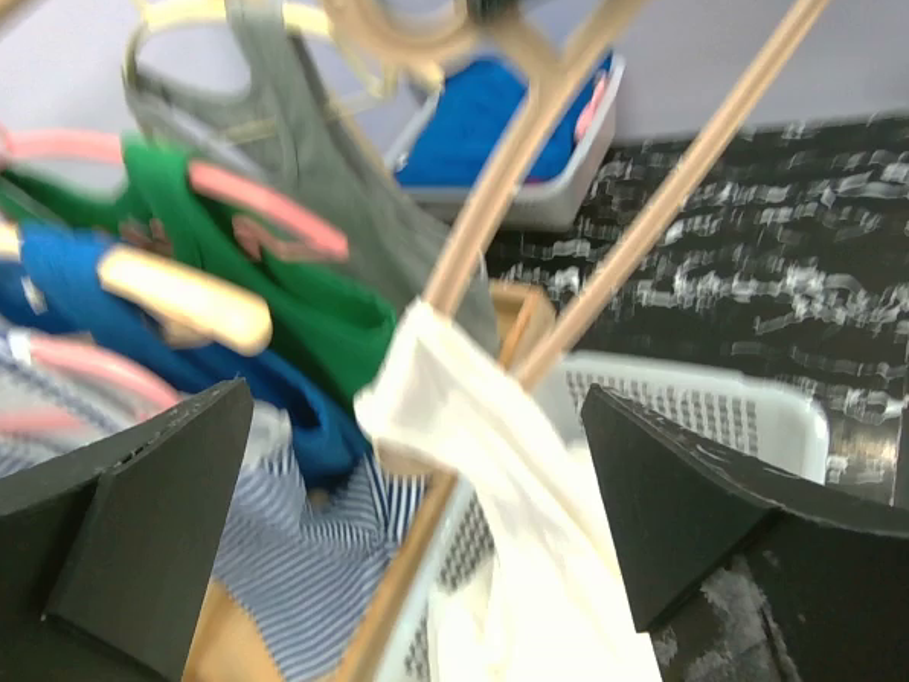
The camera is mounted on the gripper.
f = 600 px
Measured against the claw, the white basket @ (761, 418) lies right.
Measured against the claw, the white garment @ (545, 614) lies right.
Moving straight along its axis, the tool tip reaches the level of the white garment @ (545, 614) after 0.032 meters.
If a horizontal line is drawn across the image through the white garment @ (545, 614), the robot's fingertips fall above it.
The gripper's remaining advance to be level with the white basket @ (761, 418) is 0.160 meters.
